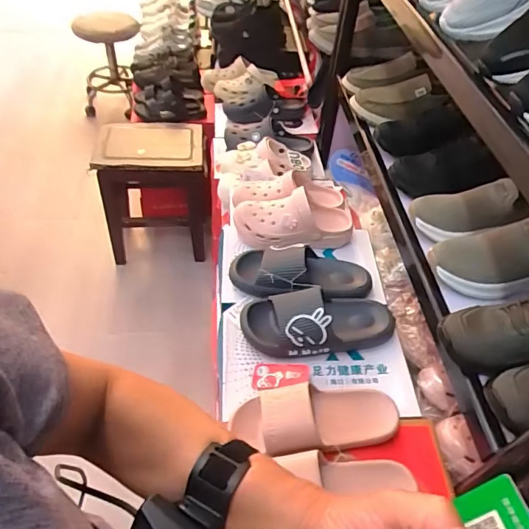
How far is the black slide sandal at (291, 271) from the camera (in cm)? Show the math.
Edges: (229, 271), (370, 273)
Physical span ~ 25.9 cm
Apparent span = sqrt((370 - 229)**2 + (273 - 271)**2) = 141 px
Focal length ~ 450 px
Distance = focal length * physical span / apparent span = 450 * 25.9 / 141 = 82.7 cm
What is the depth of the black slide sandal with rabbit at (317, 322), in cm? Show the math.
Edges: (241, 330), (391, 312)
Physical span ~ 25.8 cm
Apparent span = sqrt((391 - 241)**2 + (330 - 312)**2) = 151 px
Distance = focal length * physical span / apparent span = 450 * 25.8 / 151 = 76.9 cm
